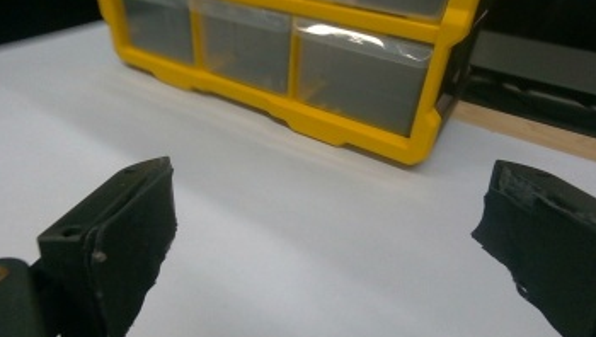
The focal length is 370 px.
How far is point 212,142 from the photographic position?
13.27 inches

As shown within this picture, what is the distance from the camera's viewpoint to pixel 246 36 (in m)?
0.346

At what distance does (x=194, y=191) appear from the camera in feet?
0.931

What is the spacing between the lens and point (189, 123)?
361 mm

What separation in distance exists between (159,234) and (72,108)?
36.0 centimetres

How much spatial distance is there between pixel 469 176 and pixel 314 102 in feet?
0.489

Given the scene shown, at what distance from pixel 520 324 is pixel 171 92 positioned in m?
0.376

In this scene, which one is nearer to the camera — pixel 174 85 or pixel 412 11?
pixel 412 11

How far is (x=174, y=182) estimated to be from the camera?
0.946ft

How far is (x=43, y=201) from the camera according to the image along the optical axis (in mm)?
266

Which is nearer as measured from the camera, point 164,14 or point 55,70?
point 164,14

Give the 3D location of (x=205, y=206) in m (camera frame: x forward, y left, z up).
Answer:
(0.272, 0.068, -0.028)

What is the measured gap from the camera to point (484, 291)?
0.226m

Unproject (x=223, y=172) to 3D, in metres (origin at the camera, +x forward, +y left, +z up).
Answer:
(0.304, 0.061, -0.003)

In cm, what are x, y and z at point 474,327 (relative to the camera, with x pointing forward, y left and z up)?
(20.8, -9.7, -8.8)

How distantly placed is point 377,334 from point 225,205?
13.5cm

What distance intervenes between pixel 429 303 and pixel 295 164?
0.495ft

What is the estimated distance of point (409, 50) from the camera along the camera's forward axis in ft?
0.878

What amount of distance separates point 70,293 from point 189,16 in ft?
1.168

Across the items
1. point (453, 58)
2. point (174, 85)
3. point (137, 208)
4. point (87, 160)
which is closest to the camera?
point (137, 208)

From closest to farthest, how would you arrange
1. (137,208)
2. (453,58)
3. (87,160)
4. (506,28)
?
(137,208) → (453,58) → (87,160) → (506,28)

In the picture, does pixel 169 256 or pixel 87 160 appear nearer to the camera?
pixel 169 256

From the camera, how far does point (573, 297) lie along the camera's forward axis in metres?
0.072
